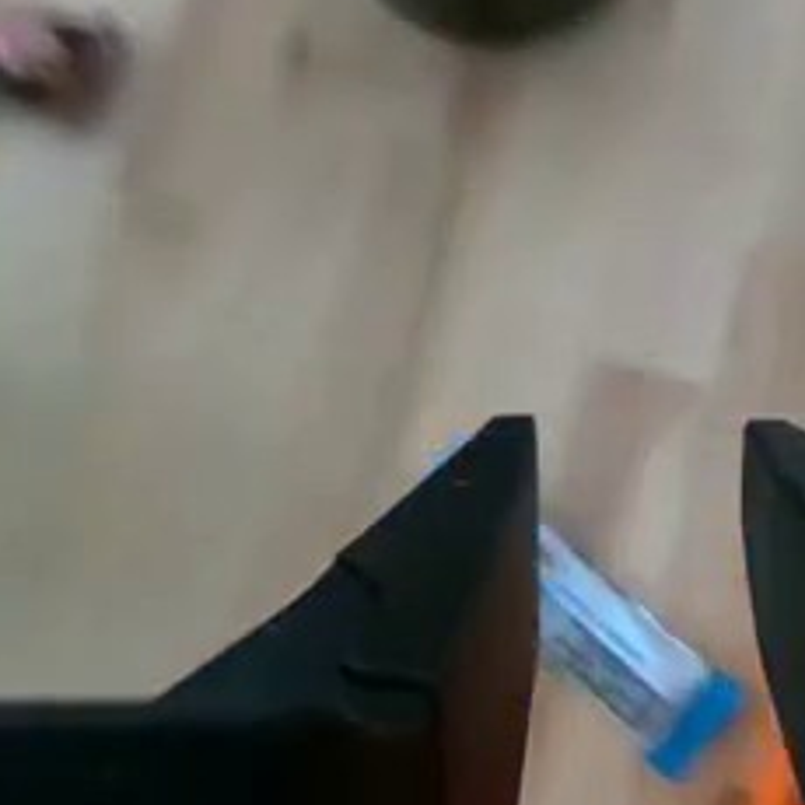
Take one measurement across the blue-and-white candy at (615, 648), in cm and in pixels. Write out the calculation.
True span: about 2.9 cm
Edges: (584, 687), (647, 611)
Span in pixels = sqrt((647 - 584)^2 + (687 - 611)^2) = 99 px
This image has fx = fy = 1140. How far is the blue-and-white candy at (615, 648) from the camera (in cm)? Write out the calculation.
Depth = focal length * true span / span in pixels = 1140 * 2.9 / 99 = 33.4 cm
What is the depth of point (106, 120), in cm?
40.7
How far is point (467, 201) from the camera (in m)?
0.39
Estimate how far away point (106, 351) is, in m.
0.38
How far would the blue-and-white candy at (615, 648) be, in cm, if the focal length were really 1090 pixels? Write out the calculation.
Depth = focal length * true span / span in pixels = 1090 * 2.9 / 99 = 31.9 cm
